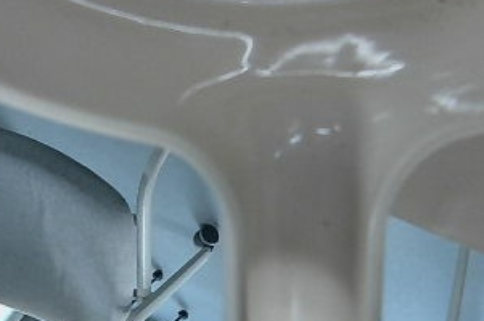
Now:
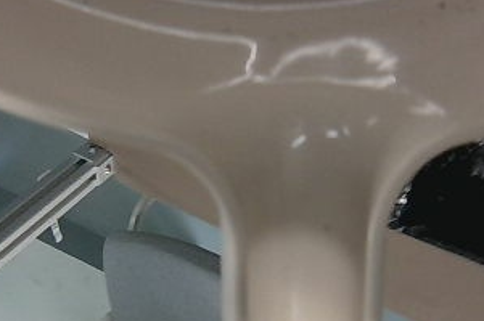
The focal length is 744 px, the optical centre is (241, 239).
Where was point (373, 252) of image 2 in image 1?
moved
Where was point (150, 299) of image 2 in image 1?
out of view
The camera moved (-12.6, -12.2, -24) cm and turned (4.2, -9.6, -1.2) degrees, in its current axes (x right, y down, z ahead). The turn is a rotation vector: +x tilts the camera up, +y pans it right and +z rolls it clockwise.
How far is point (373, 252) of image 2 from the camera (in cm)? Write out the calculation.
Same point in image 1: it moved, so can't triangulate
Estimated depth ≈ 14.4 cm
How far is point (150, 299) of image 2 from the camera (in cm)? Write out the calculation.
Same point in image 1: out of view, so can't triangulate
Estimated depth ≈ 164.4 cm
